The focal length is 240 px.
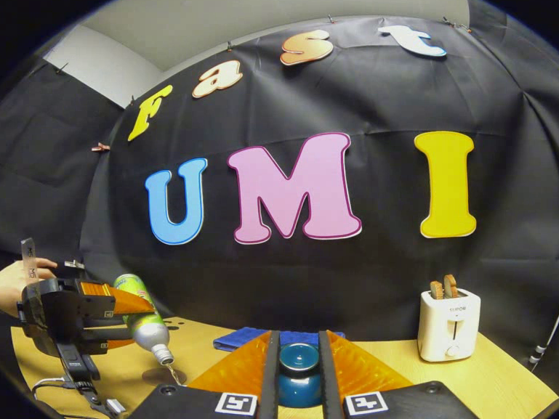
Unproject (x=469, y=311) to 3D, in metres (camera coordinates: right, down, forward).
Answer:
(0.366, 0.214, 0.293)

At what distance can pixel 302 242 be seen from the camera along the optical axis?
2.064 ft

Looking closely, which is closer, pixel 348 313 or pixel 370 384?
pixel 370 384

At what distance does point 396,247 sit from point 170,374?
0.657 metres

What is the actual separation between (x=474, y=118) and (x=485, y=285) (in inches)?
20.52

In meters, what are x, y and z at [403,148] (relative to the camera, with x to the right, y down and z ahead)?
(0.316, -0.189, 0.526)

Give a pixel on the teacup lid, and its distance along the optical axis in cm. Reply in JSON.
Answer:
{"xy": [299, 356], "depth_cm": 9.9}

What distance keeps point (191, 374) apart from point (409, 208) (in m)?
0.698

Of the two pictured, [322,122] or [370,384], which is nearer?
[370,384]

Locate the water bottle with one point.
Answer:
(144,319)

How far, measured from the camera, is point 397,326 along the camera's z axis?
0.503 meters

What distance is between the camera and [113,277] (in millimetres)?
936

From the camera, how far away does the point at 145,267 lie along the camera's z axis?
88.9 cm

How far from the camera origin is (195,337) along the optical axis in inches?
25.66

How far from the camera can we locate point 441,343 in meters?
0.304

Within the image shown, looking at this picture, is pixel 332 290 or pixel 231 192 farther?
pixel 231 192

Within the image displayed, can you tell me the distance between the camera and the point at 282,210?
65.9cm

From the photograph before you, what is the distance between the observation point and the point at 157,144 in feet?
3.279

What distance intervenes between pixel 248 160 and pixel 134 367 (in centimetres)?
76.4
